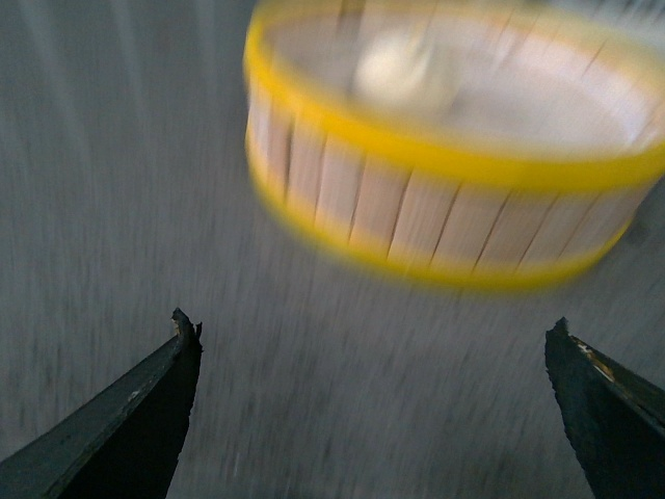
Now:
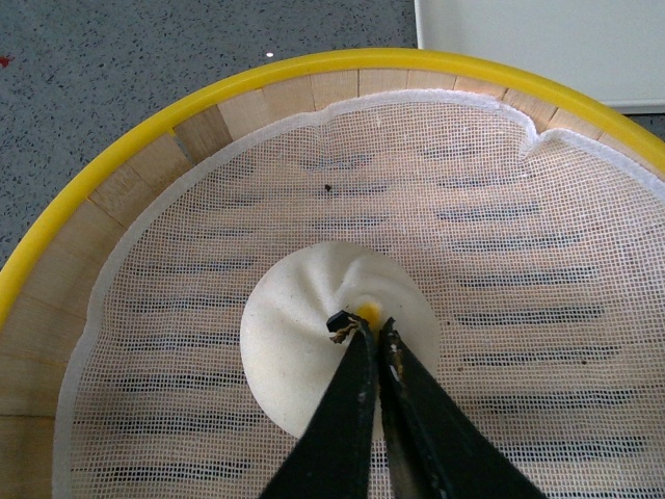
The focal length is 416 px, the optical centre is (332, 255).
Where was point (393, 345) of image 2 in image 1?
on the gripper
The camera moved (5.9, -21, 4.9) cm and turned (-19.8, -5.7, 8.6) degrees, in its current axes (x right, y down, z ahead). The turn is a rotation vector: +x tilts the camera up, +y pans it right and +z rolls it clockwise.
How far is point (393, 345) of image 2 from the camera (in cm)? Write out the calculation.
Match in image 1: it moves with the camera, so can't triangulate
Depth by eye ≈ 8.6 cm
